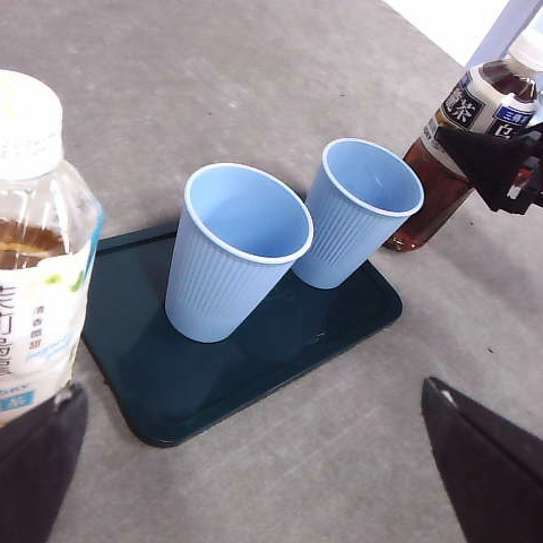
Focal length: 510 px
Given the tray near (x=175, y=385) and the cap near (x=5, y=115), the object more distant from the gripper's fingertips is the tray.
With the bottle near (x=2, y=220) and the blue cup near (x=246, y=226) compared, the object at the smaller distance from the fingertips is the bottle.
